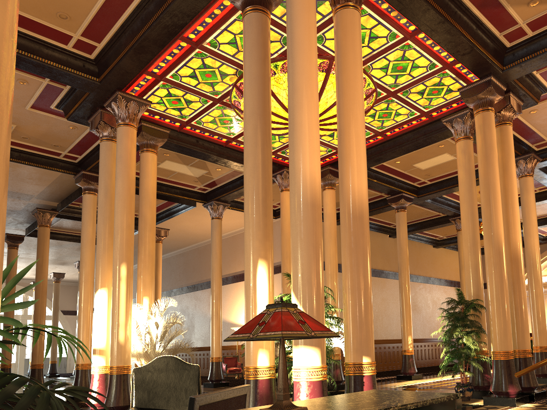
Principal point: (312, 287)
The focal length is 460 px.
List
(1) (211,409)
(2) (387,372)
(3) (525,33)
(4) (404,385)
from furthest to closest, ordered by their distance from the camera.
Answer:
1. (2) (387,372)
2. (4) (404,385)
3. (3) (525,33)
4. (1) (211,409)

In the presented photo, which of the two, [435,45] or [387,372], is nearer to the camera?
[435,45]

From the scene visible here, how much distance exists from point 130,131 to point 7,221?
12.2 meters

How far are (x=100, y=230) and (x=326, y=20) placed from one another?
218 inches

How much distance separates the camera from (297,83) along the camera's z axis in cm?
510

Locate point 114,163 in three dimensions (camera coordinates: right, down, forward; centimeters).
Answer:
(-393, -248, 925)

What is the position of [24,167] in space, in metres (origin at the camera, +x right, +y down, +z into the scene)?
(-7.91, -3.30, 12.78)

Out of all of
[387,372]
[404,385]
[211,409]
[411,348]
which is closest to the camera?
[211,409]

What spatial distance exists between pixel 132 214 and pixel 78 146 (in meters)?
4.28

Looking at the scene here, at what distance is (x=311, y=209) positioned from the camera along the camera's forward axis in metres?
4.92

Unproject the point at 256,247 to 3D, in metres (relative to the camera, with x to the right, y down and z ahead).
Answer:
(-0.63, -0.47, 5.46)

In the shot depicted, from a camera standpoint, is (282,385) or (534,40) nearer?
(282,385)

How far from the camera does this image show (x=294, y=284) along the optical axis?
4880 millimetres

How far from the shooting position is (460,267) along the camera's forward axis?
17704mm

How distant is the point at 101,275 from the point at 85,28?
417cm

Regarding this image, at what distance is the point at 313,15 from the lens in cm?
528

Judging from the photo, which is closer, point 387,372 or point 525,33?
point 525,33

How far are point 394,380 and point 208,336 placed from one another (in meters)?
10.1

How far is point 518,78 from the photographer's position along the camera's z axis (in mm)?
8804

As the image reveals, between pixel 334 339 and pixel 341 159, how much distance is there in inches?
251

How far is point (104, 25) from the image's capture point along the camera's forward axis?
723 centimetres

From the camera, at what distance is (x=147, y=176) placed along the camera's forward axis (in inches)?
383

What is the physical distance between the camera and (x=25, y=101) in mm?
9280
